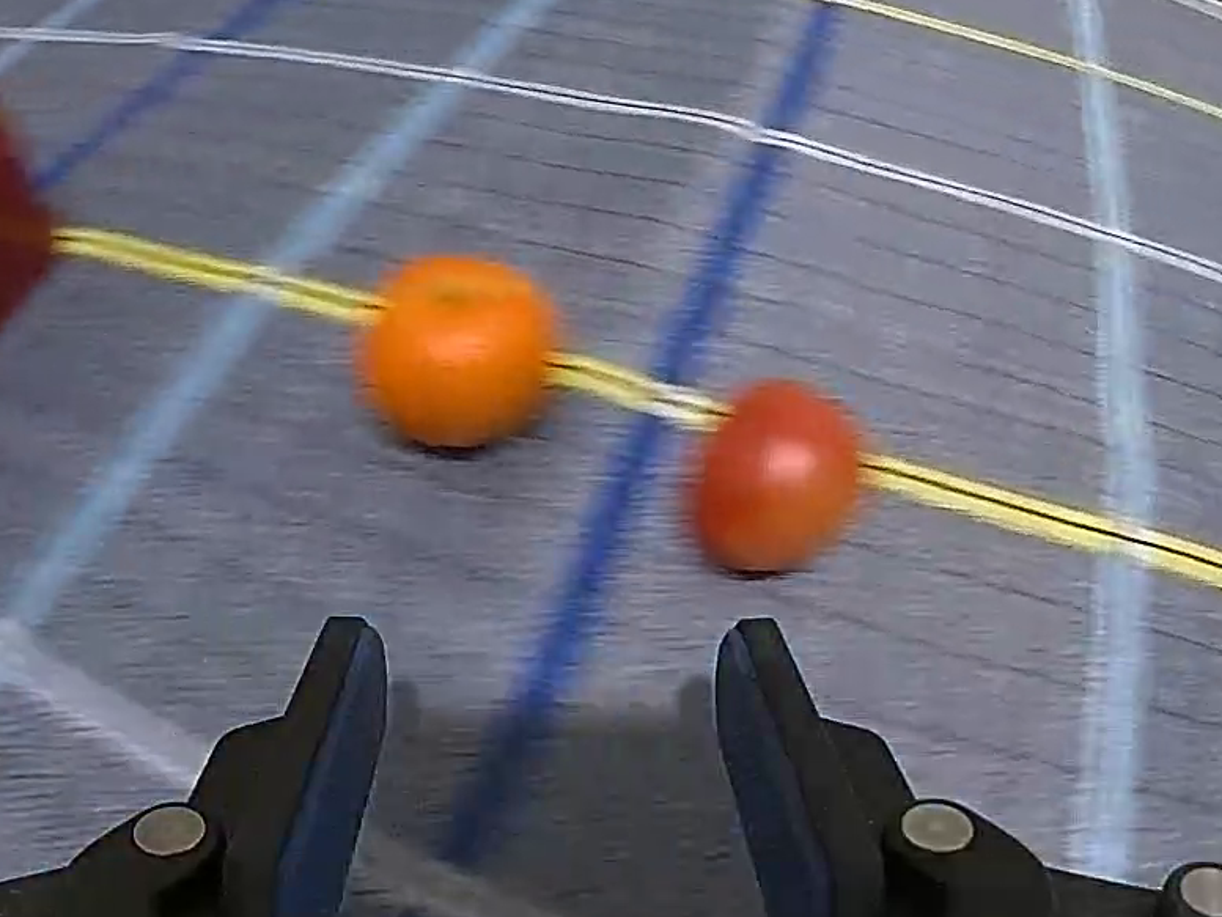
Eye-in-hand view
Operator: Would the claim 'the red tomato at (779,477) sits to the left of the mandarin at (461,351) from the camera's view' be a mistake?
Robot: yes
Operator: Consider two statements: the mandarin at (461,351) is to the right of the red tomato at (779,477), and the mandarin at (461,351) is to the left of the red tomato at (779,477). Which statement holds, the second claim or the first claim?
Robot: the second claim
